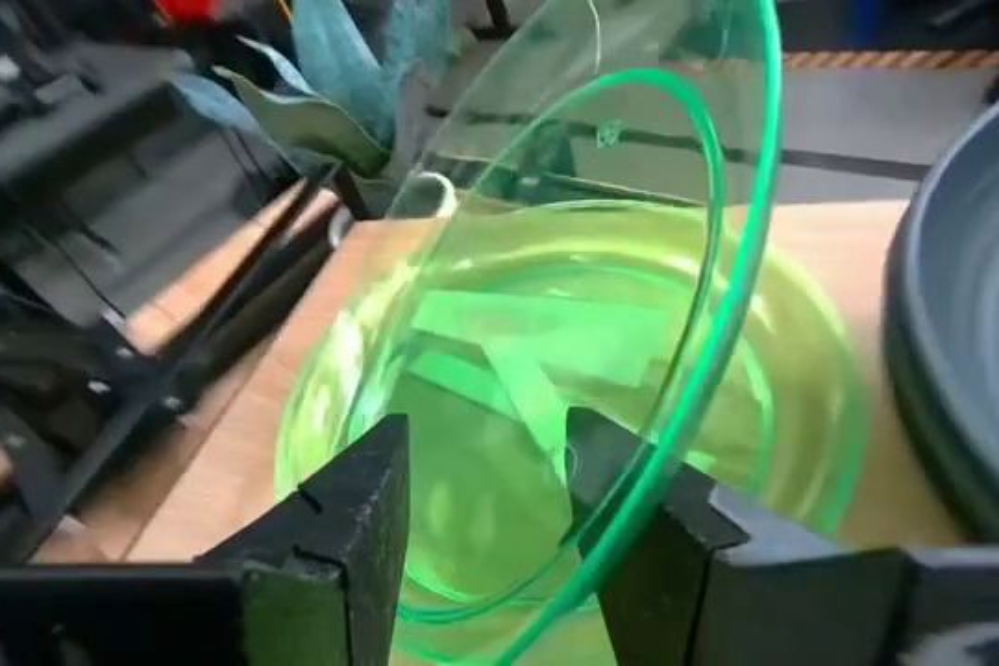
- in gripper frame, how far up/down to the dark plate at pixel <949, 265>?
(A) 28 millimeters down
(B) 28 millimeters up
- (B) 28 millimeters up
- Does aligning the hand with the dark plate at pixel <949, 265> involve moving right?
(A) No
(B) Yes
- (B) Yes
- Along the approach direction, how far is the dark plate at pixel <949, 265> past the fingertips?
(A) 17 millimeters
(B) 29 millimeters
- (A) 17 millimeters
